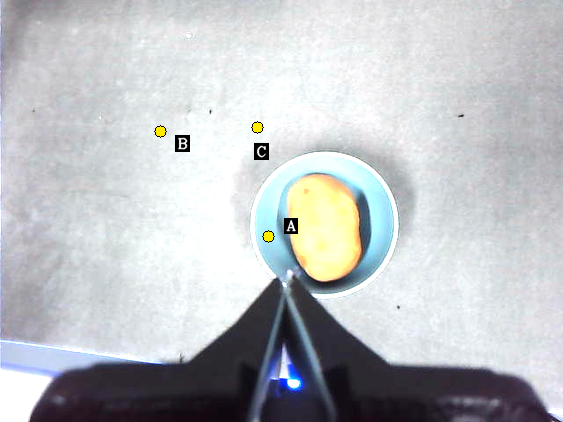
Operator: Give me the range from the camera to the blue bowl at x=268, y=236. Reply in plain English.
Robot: Estimated at 35.1 cm.
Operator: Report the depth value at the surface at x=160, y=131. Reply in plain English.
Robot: That's 42.5 cm.
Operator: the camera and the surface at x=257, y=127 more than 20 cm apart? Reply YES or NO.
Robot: YES
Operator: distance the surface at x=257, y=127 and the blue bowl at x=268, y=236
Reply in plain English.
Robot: Somewhere around 12.2 cm.
